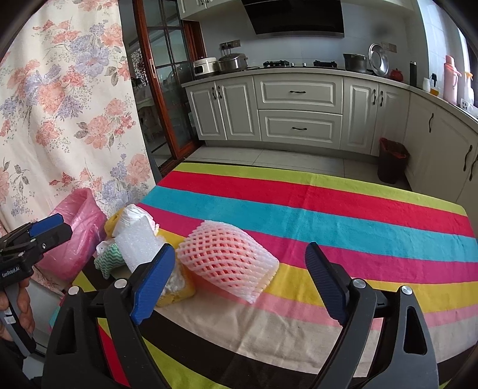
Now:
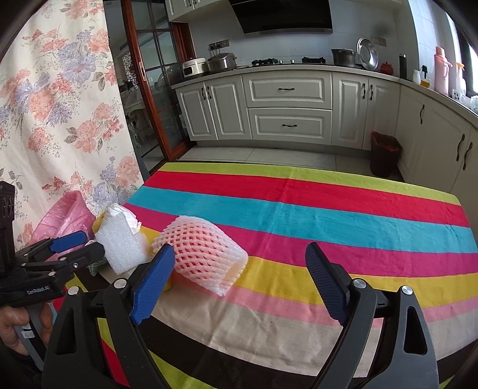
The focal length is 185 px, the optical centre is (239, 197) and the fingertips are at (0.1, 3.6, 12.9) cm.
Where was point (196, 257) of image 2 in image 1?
[228, 265]
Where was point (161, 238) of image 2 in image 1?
[187, 244]
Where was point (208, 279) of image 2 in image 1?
[240, 287]
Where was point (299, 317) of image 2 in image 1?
[324, 321]
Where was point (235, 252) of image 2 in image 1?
[268, 260]
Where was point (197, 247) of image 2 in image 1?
[229, 255]
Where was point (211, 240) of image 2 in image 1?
[243, 247]
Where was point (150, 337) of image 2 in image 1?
[174, 345]
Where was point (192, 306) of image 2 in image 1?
[219, 313]
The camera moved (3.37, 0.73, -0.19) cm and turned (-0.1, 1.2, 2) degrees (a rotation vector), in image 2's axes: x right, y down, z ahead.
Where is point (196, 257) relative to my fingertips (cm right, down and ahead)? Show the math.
In image 1: (228, 265)
Lens distortion: too large to triangulate
Estimated depth ~ 18.8 cm
Right of the camera ~ -4.7 cm
Down from the camera ~ 6.5 cm
From the fingertips = (right, down, depth) - fingertips = (-4.7, 6.5, 18.8) - (0.1, 3.6, 12.9) = (-4.8, 2.9, 5.9) cm
Would the fingertips close on that exact spot? no
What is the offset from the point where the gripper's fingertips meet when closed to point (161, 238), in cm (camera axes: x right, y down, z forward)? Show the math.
In image 1: (187, 244)
Lens distortion: too large to triangulate
Estimated depth ~ 21.7 cm
Right of the camera ~ -10.1 cm
Down from the camera ~ 5.2 cm
From the fingertips = (right, down, depth) - fingertips = (-10.1, 5.2, 21.7) - (0.1, 3.6, 12.9) = (-10.2, 1.6, 8.8) cm
Would the fingertips close on that exact spot? no
